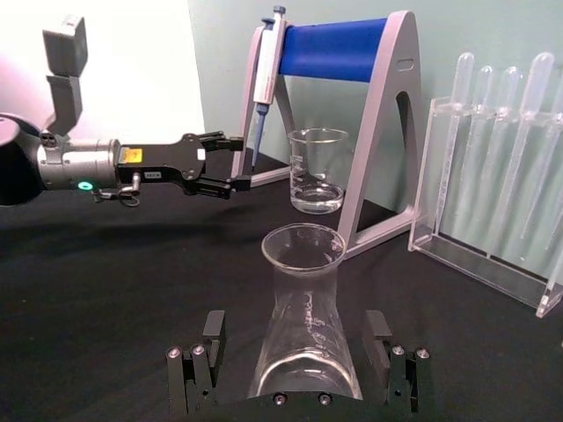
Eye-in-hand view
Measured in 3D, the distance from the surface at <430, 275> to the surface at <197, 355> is 32.5 cm.
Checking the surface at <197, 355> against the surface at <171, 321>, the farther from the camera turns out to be the surface at <171, 321>.
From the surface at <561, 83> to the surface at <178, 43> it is 88.1 cm.
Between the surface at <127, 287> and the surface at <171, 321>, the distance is 8.4 cm.
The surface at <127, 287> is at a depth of 38.4 cm.
